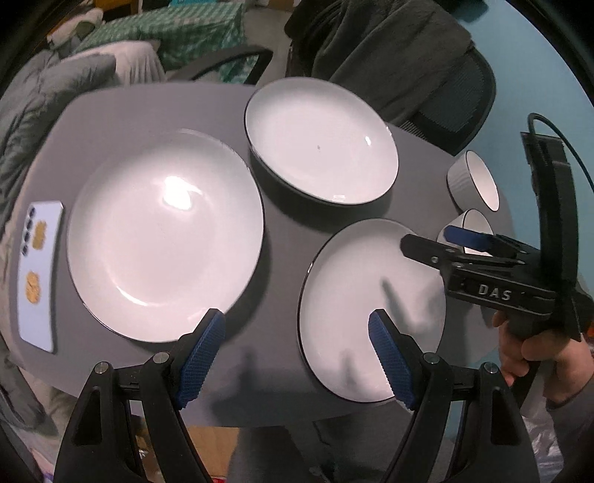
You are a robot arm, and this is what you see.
Find the grey table and give the pixel.
(148, 111)

